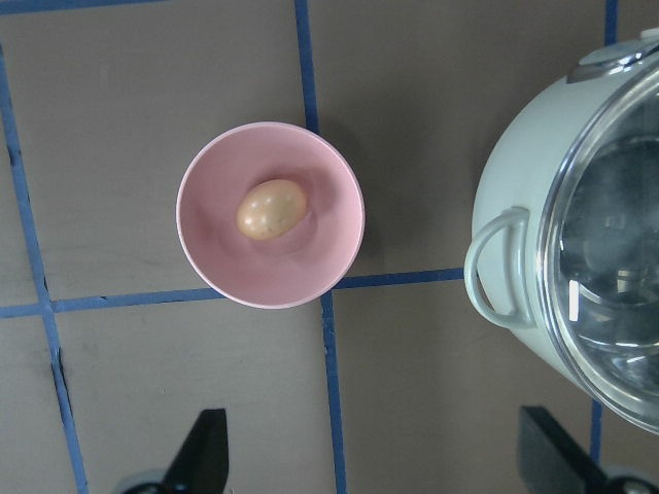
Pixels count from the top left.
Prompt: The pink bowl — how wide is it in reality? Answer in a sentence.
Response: Measured across, the pink bowl comes to 13.4 cm.

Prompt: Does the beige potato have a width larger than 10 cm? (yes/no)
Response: no

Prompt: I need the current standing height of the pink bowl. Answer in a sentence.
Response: As it sits, the pink bowl is 5.3 cm tall.

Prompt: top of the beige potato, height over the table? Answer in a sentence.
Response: The top of the beige potato is 3.9 cm above the table.

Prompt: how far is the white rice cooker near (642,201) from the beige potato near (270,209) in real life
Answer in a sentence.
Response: The segment joining the beige potato near (270,209) and the white rice cooker near (642,201) has a length of 27.5 cm.

